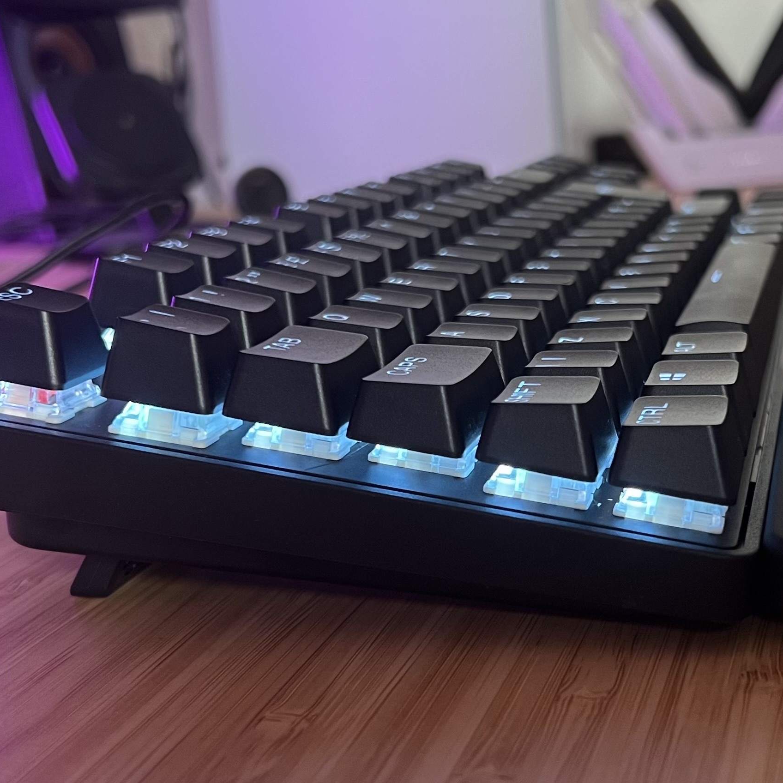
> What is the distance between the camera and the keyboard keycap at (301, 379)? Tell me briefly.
Depth: 22.8 centimetres.
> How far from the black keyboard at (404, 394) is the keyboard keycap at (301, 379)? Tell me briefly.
They're about 1.7 centimetres apart.
